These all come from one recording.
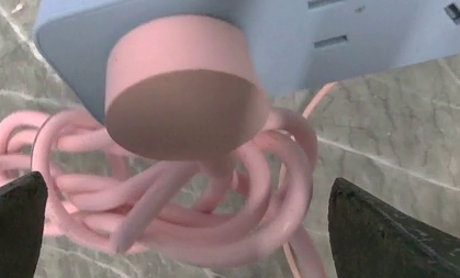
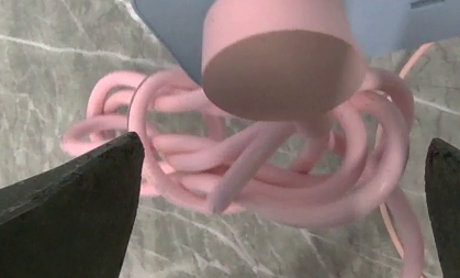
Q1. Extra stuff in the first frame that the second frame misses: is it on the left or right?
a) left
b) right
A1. b

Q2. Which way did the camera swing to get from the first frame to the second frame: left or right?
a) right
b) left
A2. b

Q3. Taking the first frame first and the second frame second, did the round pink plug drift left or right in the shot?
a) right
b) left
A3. a

